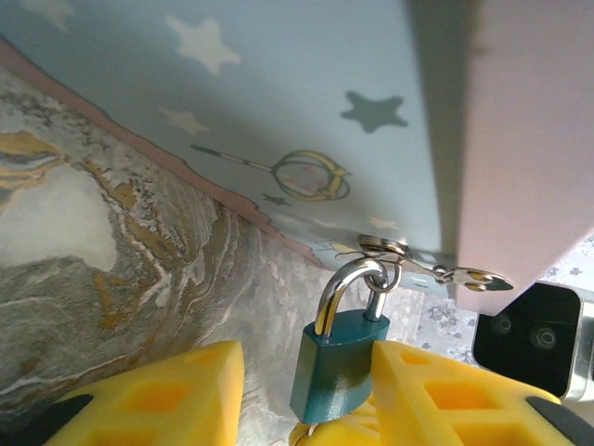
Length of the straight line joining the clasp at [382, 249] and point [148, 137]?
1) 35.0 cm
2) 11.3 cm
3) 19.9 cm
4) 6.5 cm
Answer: 4
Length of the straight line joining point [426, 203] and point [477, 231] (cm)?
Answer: 1.4 cm
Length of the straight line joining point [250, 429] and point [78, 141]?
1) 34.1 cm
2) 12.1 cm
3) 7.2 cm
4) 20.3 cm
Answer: 2
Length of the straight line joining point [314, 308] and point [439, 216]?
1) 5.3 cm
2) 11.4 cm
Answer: 2
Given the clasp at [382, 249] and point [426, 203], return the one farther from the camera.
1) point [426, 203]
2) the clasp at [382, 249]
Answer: 2
